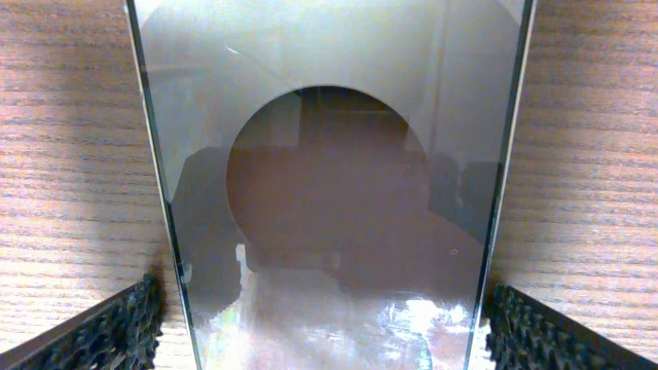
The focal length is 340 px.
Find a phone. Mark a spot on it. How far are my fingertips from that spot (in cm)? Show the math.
Where the fingertips would meet: pixel (328, 303), depth ≈ 9.5 cm
Phone: pixel (330, 106), depth ≈ 7.1 cm
Ahead = object depth − fingertip depth = 7.1 − 9.5 = -2.4 cm
Right of the fingertips ≈ 0.1 cm
Down from the fingertips ≈ -5.0 cm
Total distance = √(ahead² + right² + down²) = √((-2.4)² + 0.1² + (-5.0)²) = 5.5 cm
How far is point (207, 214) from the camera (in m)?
0.079
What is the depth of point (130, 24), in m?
0.073
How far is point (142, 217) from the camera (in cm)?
8.9
